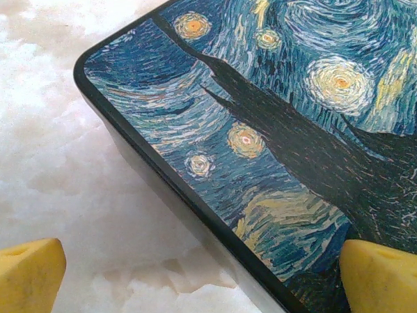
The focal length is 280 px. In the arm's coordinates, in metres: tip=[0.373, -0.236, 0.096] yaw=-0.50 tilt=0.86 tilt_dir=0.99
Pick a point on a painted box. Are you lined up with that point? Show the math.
Painted box: pixel (294, 125)
Spot straight below the gripper: (187, 261)
Error right in the image ≈ 0.038 m
Error up in the image ≈ 0.050 m
Image right, in the arm's axes = (cos(yaw), sin(yaw)) = (cos(-0.50), sin(-0.50)) = (0.878, -0.479)
Image up, in the arm's axes = (-sin(yaw), cos(yaw)) = (0.479, 0.878)
Move = error right * image right + error up * image up = 0.038 * (0.878, -0.479) + 0.050 * (0.479, 0.878) = (0.057, 0.026) m
Goal = tip + move = (0.373, -0.236) + (0.057, 0.026) = (0.430, -0.210) m
Distance to move = sqrt(0.057^2 + 0.026^2) = 0.063 m
Lined up (within 0.02 m)? 0.063 >= 0.02, so no
